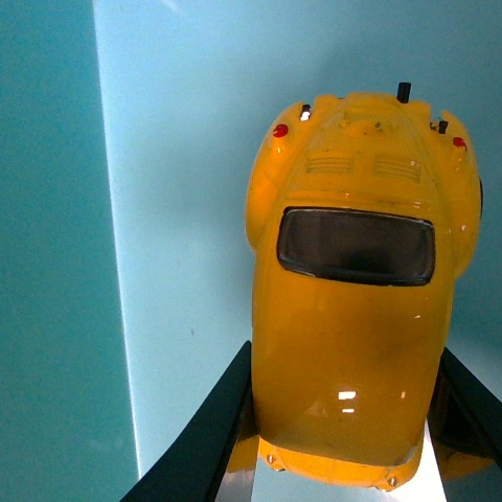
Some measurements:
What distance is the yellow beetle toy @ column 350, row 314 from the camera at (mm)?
The camera is 71 mm from the yellow beetle toy @ column 350, row 314.

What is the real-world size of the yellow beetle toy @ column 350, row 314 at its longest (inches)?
I make the yellow beetle toy @ column 350, row 314 about 3.1 in.

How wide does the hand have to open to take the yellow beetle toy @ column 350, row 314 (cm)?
Just about 3.6 cm.

